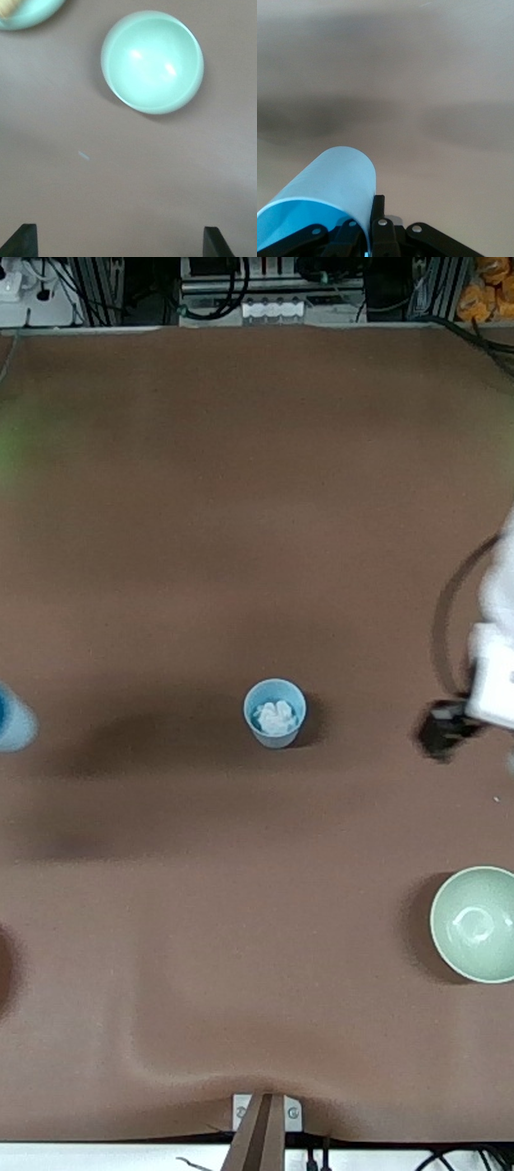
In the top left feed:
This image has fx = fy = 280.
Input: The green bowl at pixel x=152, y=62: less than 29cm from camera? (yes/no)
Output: No.
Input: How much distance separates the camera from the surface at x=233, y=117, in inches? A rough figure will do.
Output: Roughly 17in from the viewpoint.
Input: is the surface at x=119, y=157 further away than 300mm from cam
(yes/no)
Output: Yes.
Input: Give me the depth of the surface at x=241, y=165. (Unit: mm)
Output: About 440mm.
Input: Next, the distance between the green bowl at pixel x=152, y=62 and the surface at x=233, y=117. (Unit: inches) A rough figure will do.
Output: Just about 6in.
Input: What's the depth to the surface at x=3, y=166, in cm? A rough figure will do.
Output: It's roughly 44cm from the lens.
